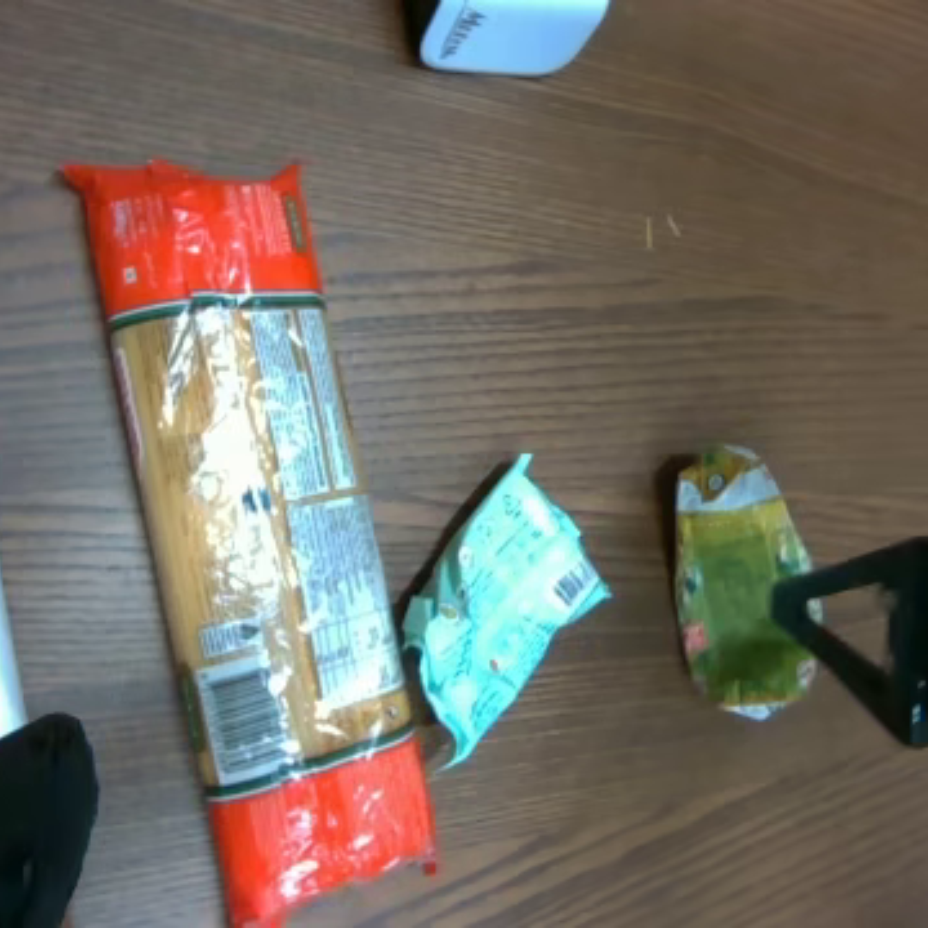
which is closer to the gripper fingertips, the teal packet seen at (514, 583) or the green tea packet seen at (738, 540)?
The teal packet

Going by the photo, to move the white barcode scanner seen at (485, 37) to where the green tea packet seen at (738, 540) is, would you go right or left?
Right

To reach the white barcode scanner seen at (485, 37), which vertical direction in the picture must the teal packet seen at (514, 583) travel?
Up

